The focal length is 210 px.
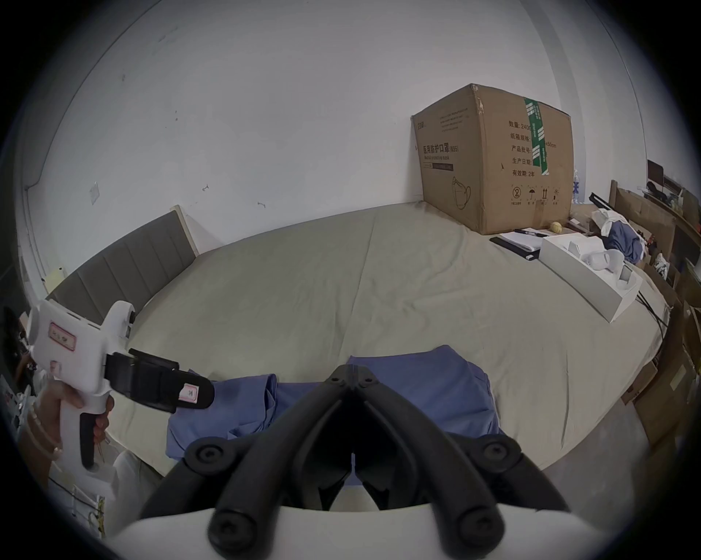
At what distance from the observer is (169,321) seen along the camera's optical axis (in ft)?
1.62

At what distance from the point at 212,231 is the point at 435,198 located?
4.346 feet

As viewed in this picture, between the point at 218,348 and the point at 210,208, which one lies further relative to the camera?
the point at 210,208

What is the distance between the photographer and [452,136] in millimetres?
572

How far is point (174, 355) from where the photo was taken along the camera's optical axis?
0.36 m

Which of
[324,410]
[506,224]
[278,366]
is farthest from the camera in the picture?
[506,224]

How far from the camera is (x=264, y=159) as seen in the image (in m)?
0.94

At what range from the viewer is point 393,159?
98.5 cm

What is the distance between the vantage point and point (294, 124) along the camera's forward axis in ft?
2.82

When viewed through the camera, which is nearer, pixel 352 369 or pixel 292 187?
pixel 352 369

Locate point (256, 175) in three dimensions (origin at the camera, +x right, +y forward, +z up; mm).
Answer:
(-518, 986, 583)

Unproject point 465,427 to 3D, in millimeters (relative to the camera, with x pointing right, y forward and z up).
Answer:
(129, 170, -164)

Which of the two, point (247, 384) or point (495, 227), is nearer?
point (247, 384)

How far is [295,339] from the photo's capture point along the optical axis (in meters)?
0.36

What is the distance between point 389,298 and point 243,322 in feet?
1.07

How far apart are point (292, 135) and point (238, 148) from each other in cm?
31.9

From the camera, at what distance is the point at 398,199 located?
3.613ft

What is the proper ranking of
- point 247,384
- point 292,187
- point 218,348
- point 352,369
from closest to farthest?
point 352,369
point 247,384
point 218,348
point 292,187

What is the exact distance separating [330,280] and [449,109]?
72.6 centimetres

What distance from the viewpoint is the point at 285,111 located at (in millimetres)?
813

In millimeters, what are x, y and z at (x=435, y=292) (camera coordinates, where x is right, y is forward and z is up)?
(171, 392, -25)

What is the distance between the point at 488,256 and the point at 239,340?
2.036 feet

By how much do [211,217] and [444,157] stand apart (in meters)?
1.31
